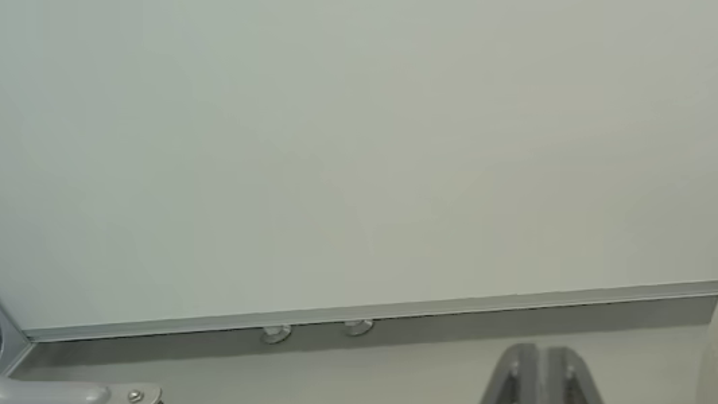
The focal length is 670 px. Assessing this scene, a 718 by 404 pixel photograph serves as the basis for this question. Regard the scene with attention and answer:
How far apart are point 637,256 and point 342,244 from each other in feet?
1.068

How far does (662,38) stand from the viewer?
0.588m

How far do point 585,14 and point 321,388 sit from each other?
51.6cm

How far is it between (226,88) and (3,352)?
1.645 ft

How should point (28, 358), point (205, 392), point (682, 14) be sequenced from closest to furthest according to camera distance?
point (682, 14)
point (205, 392)
point (28, 358)

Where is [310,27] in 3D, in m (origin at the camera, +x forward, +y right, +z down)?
(0.669, -0.037, -0.150)

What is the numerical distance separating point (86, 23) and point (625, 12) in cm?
48.5

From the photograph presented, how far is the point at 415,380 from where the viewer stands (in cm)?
79.7

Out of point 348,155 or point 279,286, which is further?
point 279,286

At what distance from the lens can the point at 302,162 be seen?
28.97 inches

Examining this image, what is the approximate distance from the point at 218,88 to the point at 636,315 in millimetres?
526

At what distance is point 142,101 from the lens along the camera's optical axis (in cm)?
74.8

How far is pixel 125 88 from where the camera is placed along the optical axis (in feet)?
2.444

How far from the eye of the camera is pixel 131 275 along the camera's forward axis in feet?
2.842

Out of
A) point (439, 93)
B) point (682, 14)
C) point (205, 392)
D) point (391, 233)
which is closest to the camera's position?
point (682, 14)

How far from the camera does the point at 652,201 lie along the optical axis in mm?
657

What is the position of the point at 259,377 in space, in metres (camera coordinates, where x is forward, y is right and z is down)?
(0.883, -0.129, 0.224)

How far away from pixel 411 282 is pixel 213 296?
24.4 centimetres

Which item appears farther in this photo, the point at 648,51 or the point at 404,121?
the point at 404,121

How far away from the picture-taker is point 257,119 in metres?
0.726

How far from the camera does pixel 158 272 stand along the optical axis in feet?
2.803

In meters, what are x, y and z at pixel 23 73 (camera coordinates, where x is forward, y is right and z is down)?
(0.766, -0.313, -0.115)

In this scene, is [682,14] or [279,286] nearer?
[682,14]
